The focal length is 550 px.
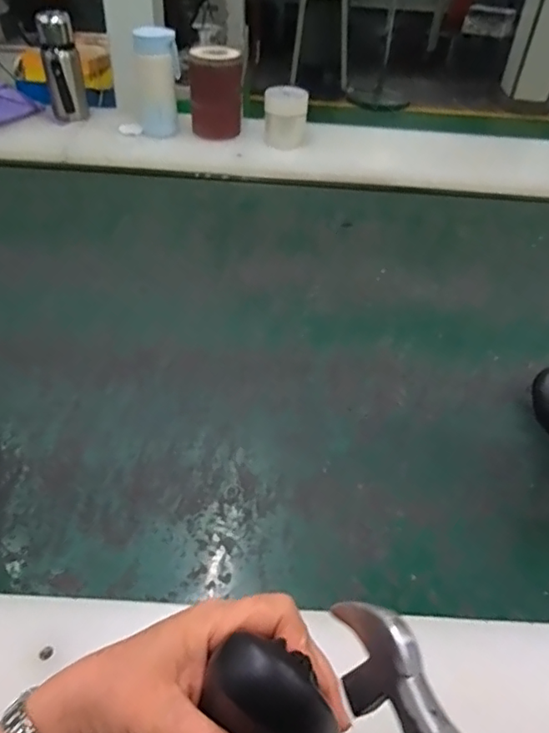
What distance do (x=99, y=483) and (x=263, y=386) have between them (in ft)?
0.712

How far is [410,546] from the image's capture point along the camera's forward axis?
1.687ft

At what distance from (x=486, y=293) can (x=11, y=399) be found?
682mm

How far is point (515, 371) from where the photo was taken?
0.705 metres

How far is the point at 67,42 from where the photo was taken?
3.529 feet

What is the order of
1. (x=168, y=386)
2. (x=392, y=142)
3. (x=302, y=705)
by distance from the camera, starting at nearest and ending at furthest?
(x=302, y=705) < (x=168, y=386) < (x=392, y=142)

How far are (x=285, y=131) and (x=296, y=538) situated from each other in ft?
2.891

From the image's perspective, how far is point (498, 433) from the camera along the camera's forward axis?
2.063ft

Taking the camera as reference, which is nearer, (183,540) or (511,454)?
(183,540)

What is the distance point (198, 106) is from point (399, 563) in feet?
3.132

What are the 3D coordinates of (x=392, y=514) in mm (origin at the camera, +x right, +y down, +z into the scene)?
(117, 146, 542)

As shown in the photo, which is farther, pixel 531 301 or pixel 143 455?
pixel 531 301

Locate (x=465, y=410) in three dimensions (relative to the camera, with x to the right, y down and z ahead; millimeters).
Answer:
(226, 52, 648)

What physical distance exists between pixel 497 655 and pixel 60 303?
66.0cm

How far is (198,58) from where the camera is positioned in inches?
40.10

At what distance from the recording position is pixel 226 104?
108.8cm

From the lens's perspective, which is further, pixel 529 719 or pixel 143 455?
pixel 143 455

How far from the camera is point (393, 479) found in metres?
0.573

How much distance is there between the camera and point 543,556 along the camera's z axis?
1.720 ft

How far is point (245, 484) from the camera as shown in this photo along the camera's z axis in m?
0.555

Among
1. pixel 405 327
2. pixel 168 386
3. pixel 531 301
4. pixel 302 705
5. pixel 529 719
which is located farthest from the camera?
pixel 531 301

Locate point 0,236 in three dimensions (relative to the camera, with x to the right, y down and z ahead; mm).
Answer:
(-437, -207, 874)

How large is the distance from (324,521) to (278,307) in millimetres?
349
